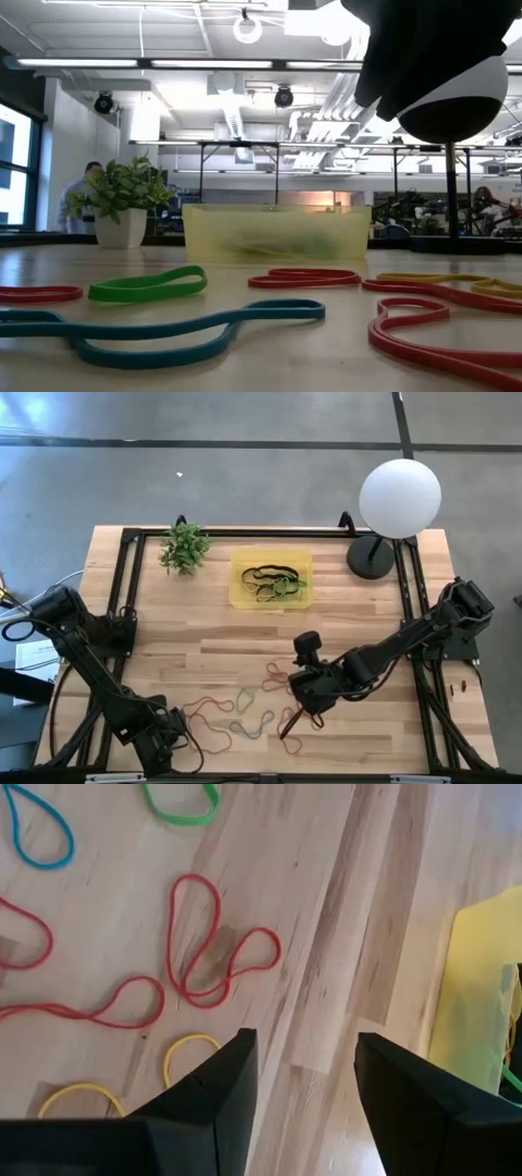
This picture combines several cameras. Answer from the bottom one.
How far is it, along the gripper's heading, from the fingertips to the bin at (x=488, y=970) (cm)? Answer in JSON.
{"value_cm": 17.9}
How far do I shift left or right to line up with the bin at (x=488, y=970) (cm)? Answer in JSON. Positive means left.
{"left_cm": -16.2}
